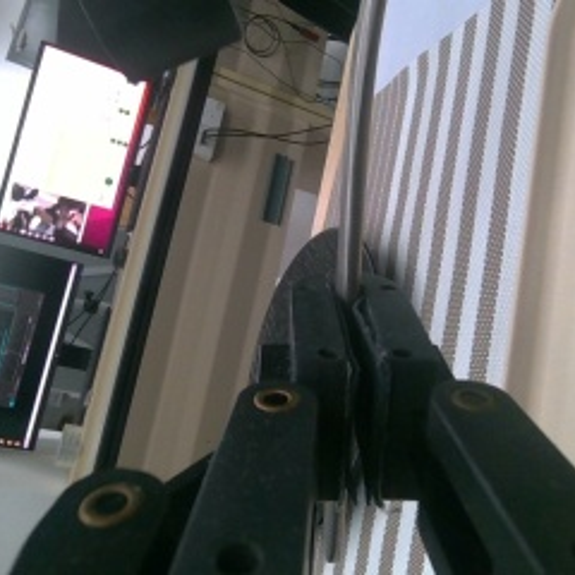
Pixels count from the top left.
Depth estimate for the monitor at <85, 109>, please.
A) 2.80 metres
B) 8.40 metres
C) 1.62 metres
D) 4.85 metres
C)
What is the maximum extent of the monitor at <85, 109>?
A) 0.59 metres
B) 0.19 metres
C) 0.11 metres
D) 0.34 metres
A)
